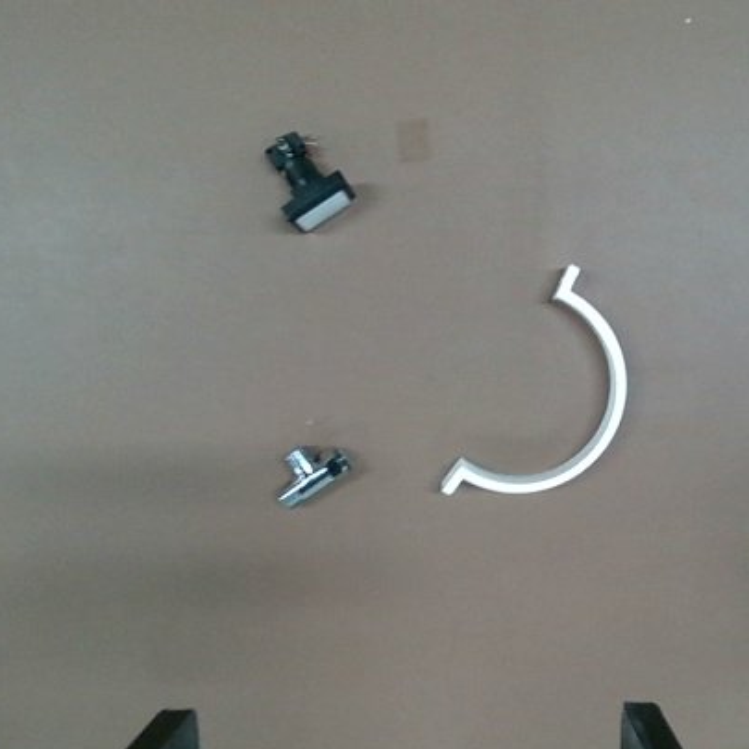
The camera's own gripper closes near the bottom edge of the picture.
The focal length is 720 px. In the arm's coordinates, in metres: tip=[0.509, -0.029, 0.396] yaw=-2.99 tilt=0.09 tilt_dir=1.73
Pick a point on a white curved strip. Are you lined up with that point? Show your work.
White curved strip: at (463, 472)
Spot straight below the gripper: (445, 438)
Error right in the image: about 0.013 m
Error up in the image: about -0.025 m
Image right, in the arm's axes = (cos(yaw), sin(yaw)) = (cos(-2.99), sin(-2.99)) = (-0.989, -0.151)
Image up, in the arm's axes = (-sin(yaw), cos(yaw)) = (0.151, -0.989)
Move = error right * image right + error up * image up = 0.013 * (-0.989, -0.151) + (-0.025) * (0.151, -0.989) = (-0.017, 0.023) m
New position = tip + move = (0.509, -0.029) + (-0.017, 0.023) = (0.492, -0.006) m
Length of the move = sqrt((-0.017)^2 + 0.023^2) = 0.029 m
Lined up (within 0.02 m)? 0.029 >= 0.02, so no
